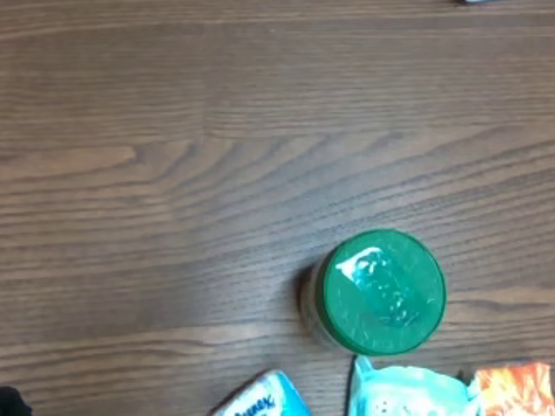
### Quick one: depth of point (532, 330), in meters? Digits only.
0.357

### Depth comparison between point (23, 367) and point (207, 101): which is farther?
point (207, 101)

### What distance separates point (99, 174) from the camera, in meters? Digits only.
0.357

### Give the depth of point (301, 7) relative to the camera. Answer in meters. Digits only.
0.399

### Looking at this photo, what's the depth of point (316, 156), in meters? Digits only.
0.373

